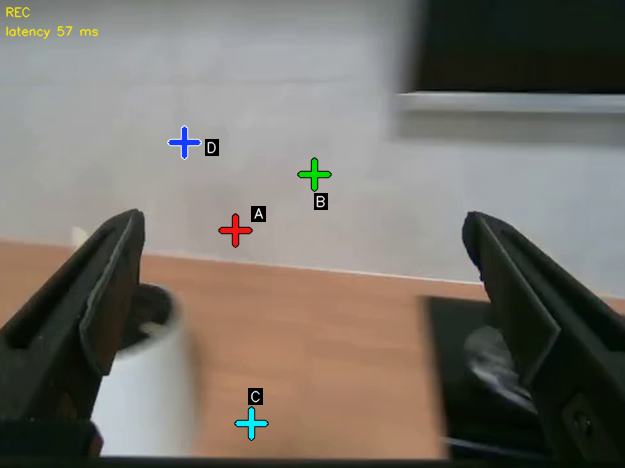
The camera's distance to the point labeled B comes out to 88.0 cm.
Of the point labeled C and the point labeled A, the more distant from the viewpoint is the point labeled A.
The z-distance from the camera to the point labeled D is 88.4 cm.
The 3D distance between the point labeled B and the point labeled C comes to 50.4 cm.
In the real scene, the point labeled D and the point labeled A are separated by 22.3 cm, point to point.
